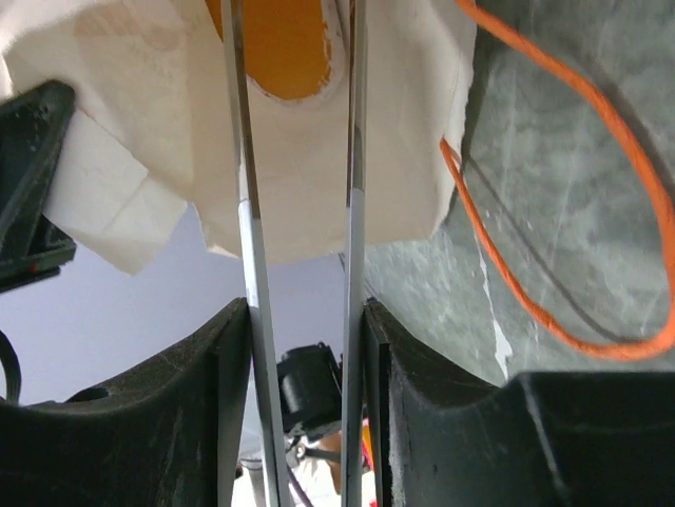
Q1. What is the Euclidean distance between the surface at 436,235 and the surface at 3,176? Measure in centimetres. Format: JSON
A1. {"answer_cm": 21.3}

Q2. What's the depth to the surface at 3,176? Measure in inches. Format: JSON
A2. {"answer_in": 7.7}

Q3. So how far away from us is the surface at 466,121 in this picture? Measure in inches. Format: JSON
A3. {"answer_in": 6.8}

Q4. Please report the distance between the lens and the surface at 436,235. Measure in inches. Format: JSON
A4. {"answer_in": 10.2}

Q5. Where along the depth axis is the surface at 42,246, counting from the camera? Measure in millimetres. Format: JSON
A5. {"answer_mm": 216}

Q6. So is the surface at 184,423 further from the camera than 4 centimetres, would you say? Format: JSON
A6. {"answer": true}

